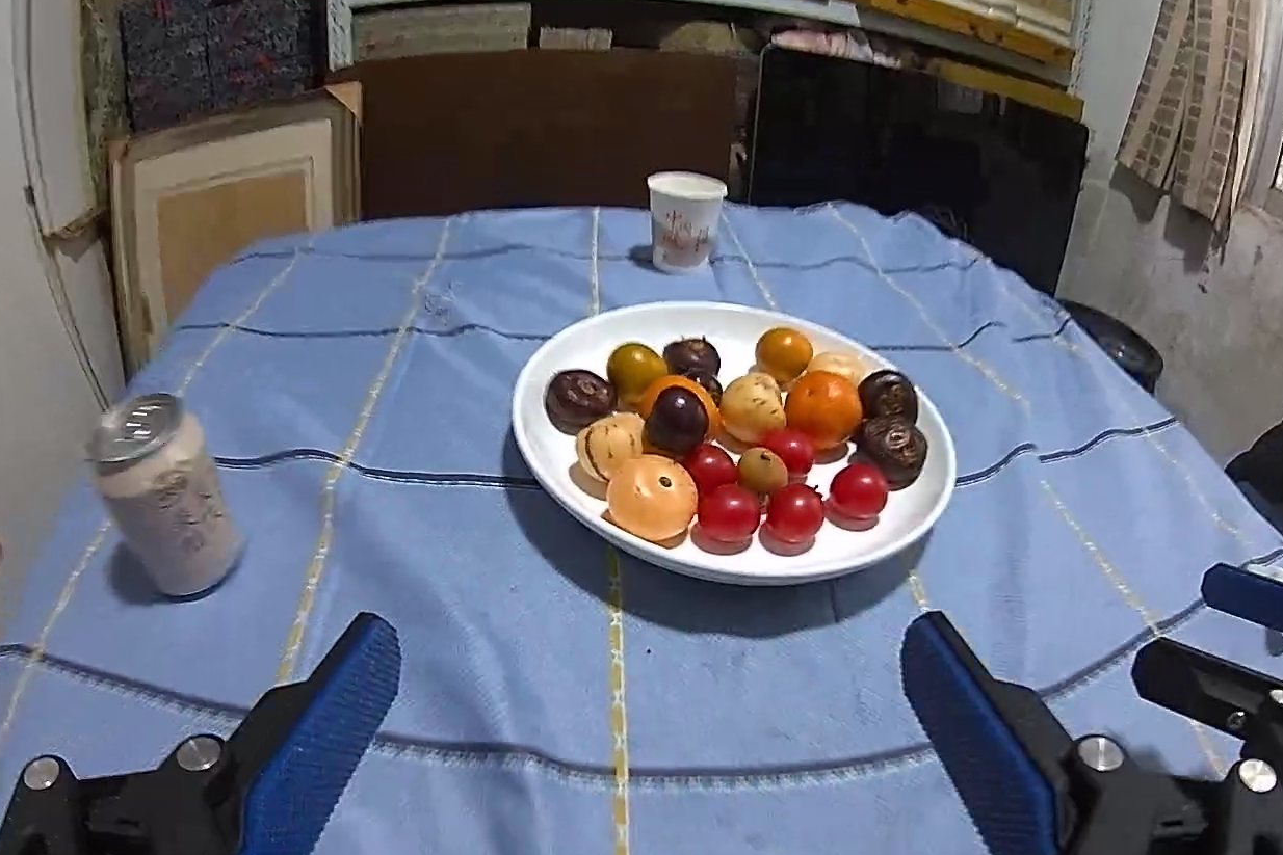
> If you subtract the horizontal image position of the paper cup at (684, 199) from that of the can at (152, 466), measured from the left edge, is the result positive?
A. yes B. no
B
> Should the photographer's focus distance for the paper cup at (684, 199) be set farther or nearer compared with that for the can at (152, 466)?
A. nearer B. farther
B
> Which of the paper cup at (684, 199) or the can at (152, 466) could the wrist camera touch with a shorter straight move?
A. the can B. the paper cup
A
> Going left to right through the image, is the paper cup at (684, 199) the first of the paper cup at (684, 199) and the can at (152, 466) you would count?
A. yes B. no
B
